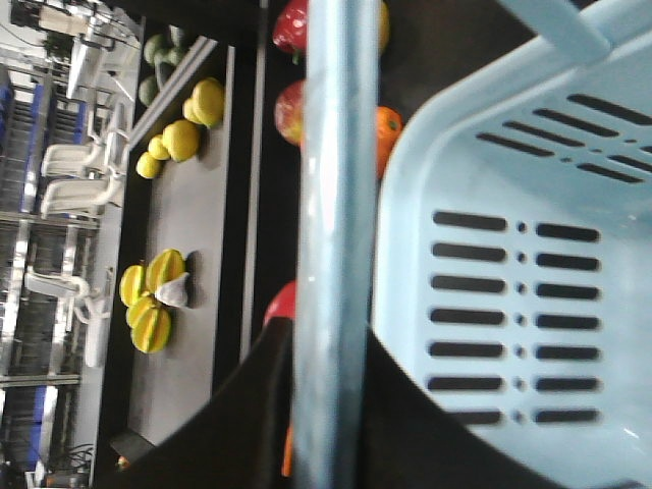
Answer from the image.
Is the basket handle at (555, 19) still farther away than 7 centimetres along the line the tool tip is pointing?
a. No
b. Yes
a
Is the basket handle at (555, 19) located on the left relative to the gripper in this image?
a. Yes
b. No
b
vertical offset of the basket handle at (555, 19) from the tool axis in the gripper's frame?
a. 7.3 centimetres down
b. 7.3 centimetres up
b
